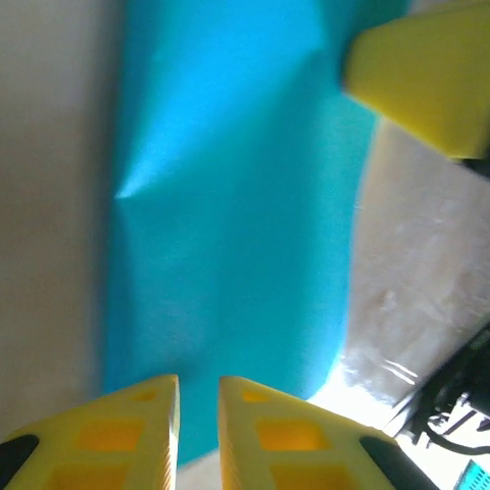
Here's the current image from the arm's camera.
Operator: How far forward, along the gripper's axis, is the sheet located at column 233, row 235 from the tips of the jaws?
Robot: Approx. 1.1 in
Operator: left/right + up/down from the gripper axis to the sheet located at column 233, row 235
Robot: Right: 0.4 in, then up: 1.1 in
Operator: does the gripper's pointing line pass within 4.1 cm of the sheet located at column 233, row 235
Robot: Yes
